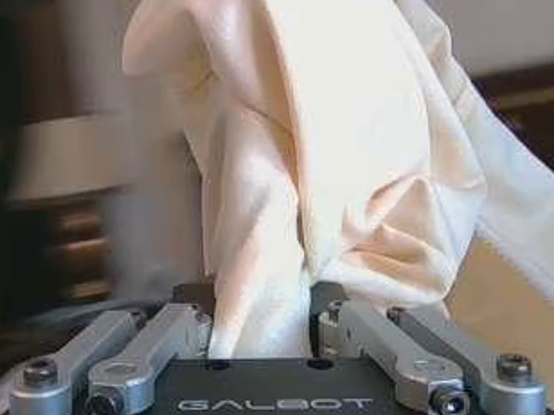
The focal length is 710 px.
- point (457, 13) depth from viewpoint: 211 cm
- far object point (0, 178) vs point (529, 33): point (0, 178)
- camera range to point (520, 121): 201 cm
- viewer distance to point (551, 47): 197 cm
